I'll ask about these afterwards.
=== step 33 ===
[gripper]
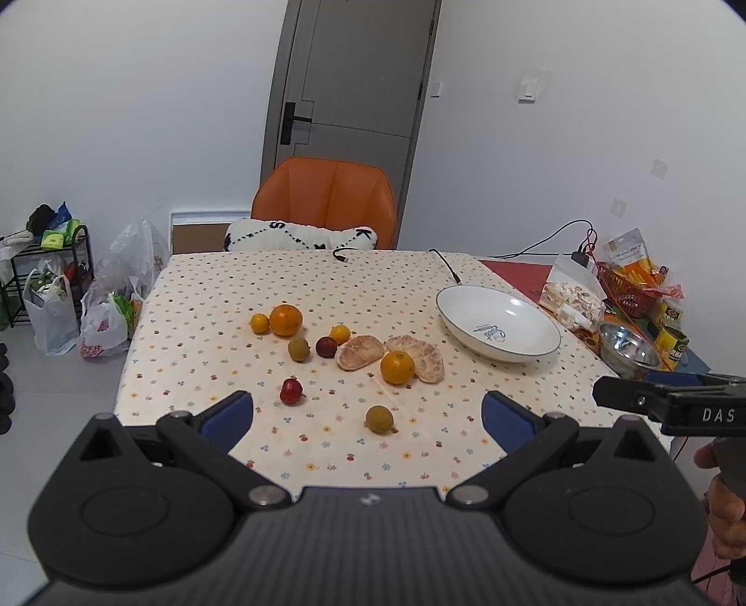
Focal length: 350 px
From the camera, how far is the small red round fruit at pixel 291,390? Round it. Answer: 0.33 m
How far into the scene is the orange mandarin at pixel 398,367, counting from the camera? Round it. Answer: 0.38 m
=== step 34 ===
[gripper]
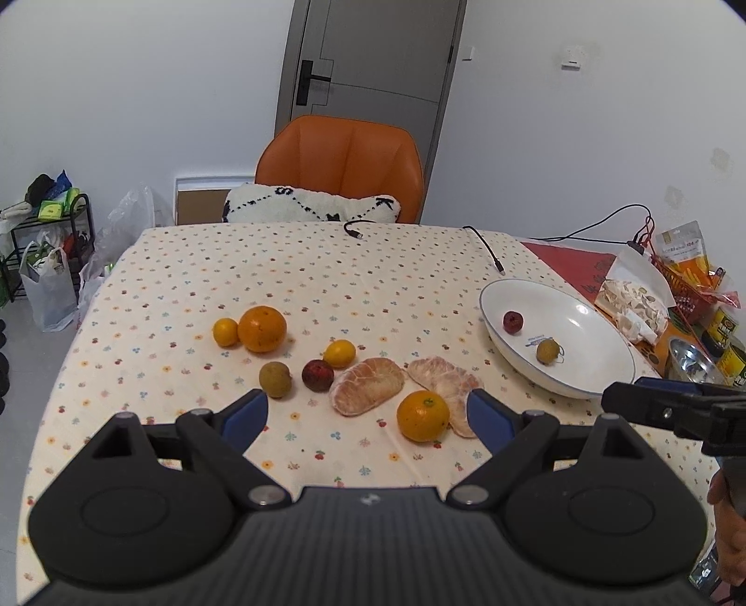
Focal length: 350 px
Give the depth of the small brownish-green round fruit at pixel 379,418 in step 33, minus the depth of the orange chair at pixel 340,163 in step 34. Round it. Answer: -0.64 m
